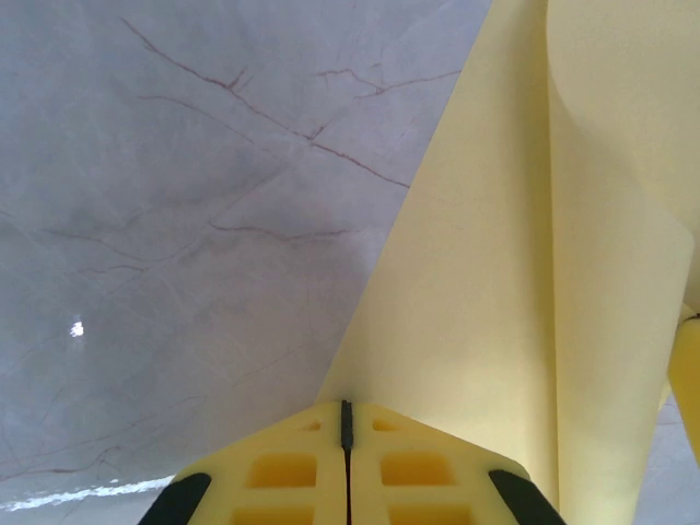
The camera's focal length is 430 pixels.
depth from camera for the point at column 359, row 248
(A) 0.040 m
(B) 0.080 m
B
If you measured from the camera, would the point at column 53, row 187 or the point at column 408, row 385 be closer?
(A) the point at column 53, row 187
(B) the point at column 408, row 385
A
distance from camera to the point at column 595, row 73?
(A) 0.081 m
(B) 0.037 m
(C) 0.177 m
A
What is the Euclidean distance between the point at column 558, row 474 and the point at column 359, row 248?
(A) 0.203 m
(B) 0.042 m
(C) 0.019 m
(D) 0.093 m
D
